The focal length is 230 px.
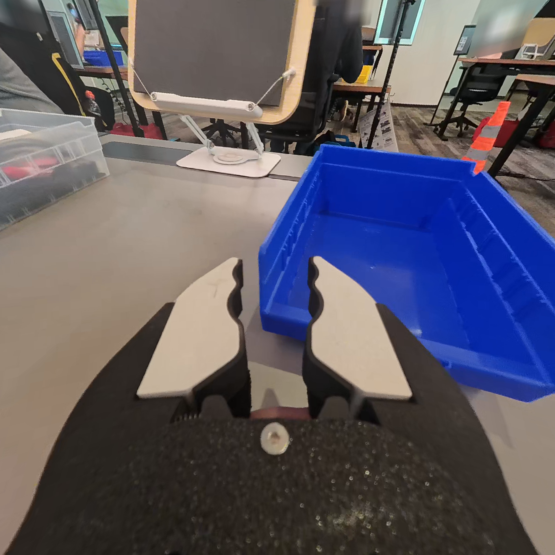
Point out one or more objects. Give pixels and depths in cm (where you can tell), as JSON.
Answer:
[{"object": "table", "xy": [120, 270], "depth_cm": 29.1}, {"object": "white printed sheet", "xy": [379, 129]}, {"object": "small framed sign", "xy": [464, 40]}]

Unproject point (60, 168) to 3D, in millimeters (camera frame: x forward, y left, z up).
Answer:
(397, 370, 186)

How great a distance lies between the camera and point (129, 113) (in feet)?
3.377

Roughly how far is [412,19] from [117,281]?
5.958ft

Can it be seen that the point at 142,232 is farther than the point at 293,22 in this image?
No

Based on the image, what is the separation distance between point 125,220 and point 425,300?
0.442m

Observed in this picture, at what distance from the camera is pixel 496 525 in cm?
4.1

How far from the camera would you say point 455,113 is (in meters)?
4.133

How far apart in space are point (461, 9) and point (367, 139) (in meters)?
4.842

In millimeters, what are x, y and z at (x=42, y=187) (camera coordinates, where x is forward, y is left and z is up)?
(378, 382, 146)

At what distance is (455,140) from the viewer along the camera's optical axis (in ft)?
11.112

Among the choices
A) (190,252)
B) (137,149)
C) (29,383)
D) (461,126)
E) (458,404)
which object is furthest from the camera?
(461,126)

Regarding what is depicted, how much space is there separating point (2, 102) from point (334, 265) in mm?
1466

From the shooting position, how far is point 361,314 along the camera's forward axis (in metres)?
0.087

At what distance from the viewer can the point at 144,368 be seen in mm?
67

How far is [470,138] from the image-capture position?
349.5 centimetres

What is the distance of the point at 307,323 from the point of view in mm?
183

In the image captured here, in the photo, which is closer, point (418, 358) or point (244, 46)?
point (418, 358)
